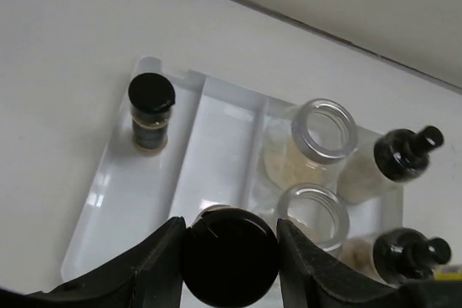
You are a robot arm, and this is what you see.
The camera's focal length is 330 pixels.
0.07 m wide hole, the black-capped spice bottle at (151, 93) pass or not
Yes
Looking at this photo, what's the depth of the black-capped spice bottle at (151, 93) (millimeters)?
Roughly 288 mm
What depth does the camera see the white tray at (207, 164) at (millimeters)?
Roughly 395 mm
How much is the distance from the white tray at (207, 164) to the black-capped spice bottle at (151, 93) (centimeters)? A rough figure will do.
Roughly 13 cm
